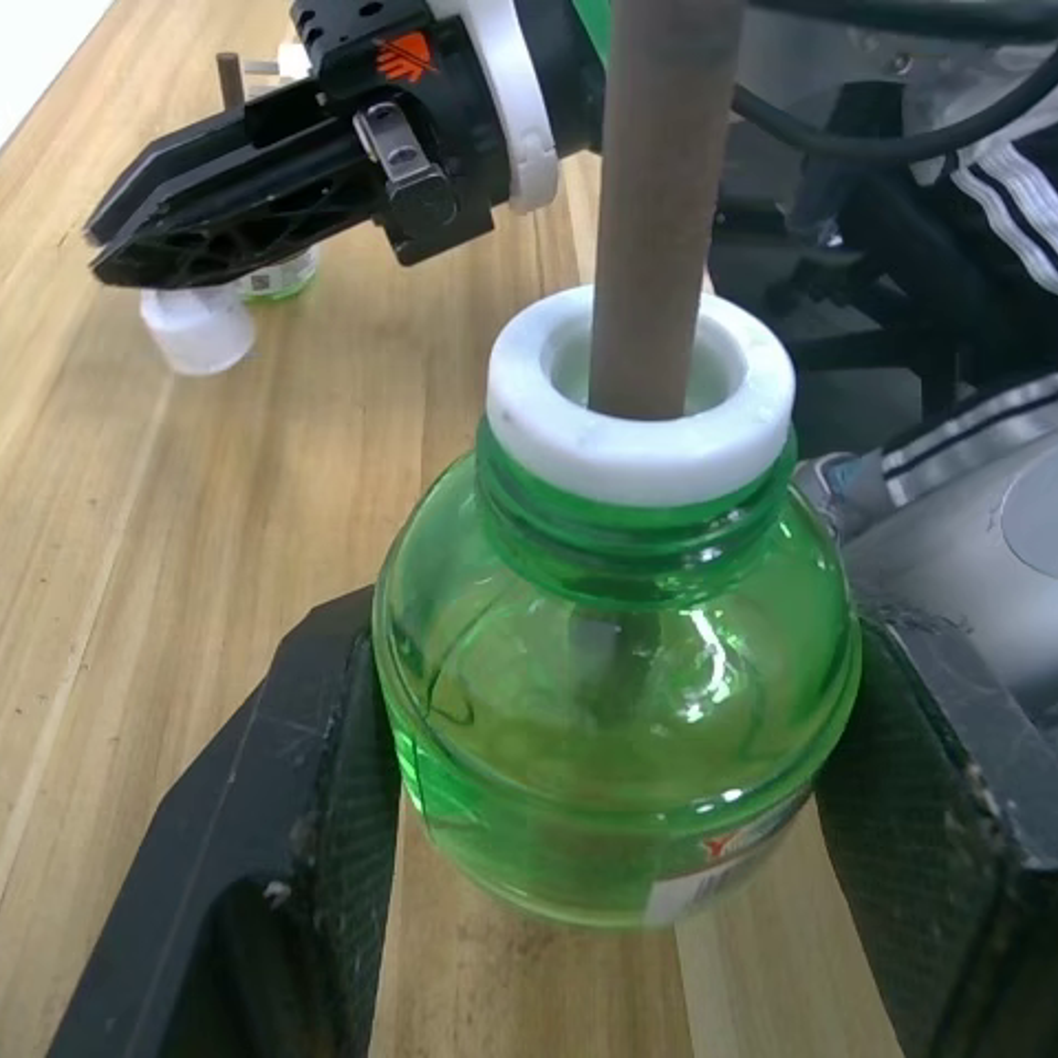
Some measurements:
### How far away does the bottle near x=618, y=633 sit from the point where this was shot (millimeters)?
66 mm.

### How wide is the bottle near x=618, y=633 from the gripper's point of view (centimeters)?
4.0 cm.

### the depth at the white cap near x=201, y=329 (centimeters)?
23.4 cm.

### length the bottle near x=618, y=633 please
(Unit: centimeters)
5.6 cm.

